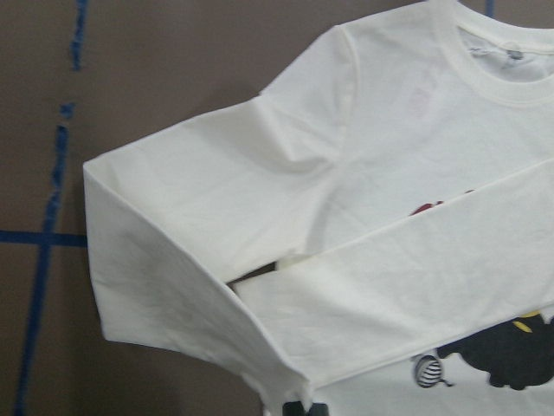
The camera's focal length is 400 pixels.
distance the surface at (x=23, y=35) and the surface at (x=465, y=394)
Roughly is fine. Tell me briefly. roughly 48 cm
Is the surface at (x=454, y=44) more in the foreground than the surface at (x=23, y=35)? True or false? false
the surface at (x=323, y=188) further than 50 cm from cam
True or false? false
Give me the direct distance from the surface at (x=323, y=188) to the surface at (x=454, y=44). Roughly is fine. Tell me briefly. approx 20 cm
